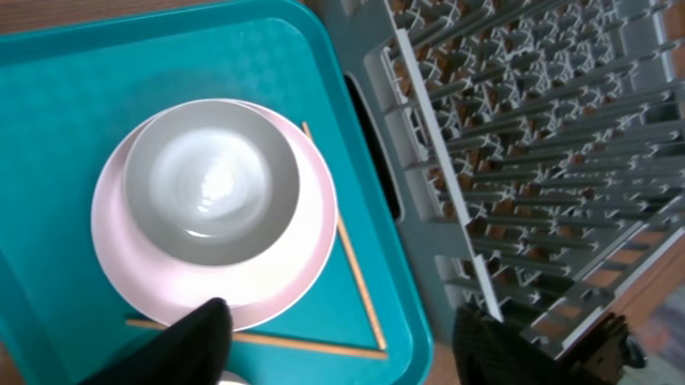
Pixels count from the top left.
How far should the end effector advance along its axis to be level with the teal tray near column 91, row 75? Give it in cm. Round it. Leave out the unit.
20
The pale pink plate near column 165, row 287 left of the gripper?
Yep
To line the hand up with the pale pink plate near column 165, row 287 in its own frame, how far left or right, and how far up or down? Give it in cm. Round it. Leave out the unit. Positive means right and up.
[-14, -11]
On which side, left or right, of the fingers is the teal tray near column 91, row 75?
left
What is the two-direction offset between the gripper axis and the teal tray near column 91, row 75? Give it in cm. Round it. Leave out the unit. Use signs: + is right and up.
[-19, 4]
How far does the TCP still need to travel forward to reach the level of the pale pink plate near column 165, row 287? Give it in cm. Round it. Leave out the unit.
14
